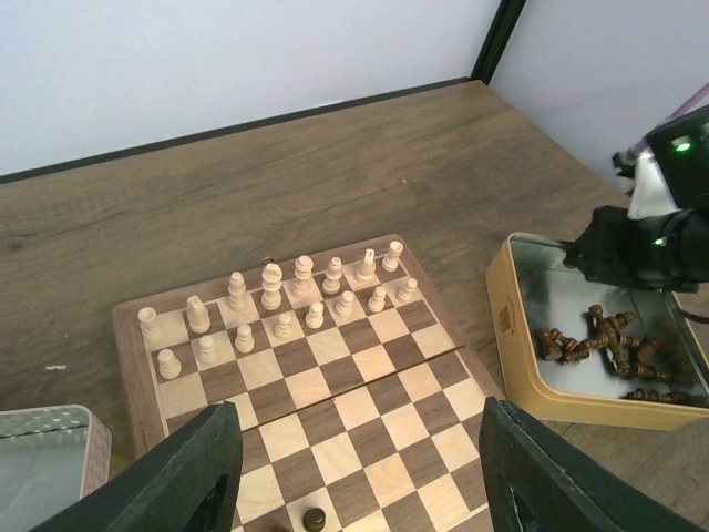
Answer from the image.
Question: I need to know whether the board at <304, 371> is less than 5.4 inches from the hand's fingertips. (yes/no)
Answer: No

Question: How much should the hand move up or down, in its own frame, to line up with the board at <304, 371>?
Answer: Down: 6.2 inches

